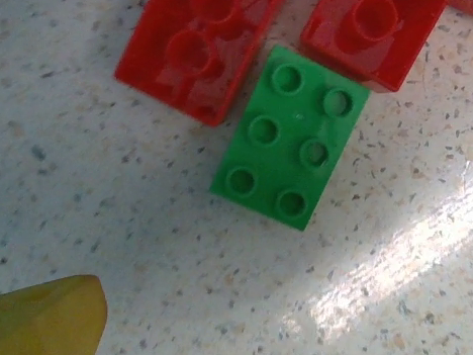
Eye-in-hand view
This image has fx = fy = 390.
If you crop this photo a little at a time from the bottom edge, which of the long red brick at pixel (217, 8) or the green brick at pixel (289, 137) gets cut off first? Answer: The green brick
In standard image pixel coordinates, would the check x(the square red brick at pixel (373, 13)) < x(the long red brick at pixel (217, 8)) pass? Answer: No
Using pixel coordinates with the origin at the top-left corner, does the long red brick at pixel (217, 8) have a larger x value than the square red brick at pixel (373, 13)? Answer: No
